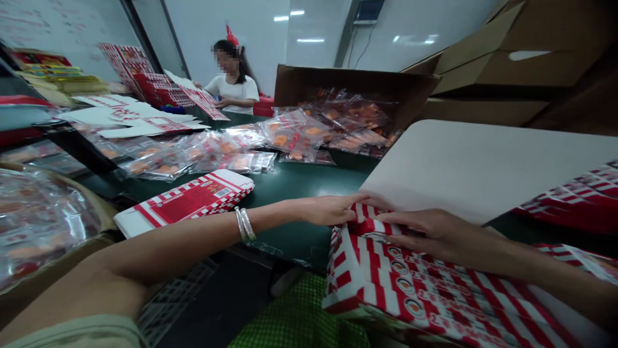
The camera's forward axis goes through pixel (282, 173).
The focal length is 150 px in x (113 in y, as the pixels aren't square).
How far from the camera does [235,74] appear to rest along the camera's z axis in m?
1.269

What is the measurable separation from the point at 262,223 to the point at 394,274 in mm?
183

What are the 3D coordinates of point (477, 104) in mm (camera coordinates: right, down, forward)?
(1006, -471, 786)

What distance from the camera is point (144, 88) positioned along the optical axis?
1.221 meters

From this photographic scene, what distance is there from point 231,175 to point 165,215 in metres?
0.205

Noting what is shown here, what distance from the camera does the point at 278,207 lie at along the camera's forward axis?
0.644 ft

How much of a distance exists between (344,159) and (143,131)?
1.016 metres

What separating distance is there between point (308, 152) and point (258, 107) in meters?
1.656

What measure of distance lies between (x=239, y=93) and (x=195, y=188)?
4.427 ft

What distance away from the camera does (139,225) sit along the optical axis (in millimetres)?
316

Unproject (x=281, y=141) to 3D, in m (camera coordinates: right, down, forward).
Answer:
(-0.010, -0.190, 0.700)

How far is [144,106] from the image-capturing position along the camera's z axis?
3.483 feet

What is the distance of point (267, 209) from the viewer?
0.639 ft

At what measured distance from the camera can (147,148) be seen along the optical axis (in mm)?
661

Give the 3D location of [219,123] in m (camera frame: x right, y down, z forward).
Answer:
(-0.632, -0.651, 1.500)

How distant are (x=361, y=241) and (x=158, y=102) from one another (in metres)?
1.870

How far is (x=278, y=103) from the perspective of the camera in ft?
2.721

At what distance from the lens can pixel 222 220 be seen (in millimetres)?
180
